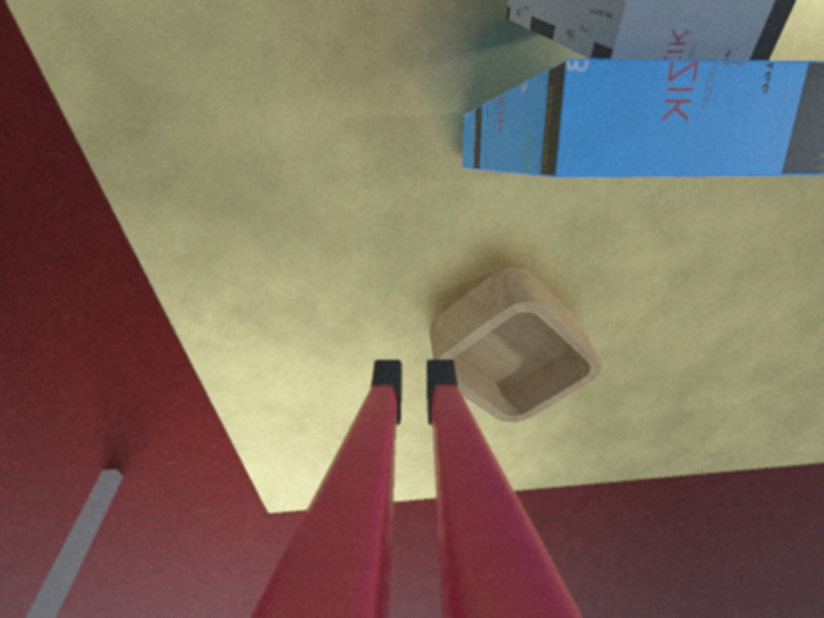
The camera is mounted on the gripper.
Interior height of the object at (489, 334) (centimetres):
3.0
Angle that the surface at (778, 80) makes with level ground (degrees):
20
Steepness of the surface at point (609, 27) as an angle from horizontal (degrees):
90
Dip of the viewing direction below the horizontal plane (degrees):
51
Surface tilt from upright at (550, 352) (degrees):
89
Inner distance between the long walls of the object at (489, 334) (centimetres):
7.3
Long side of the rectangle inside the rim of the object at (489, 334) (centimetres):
8.5
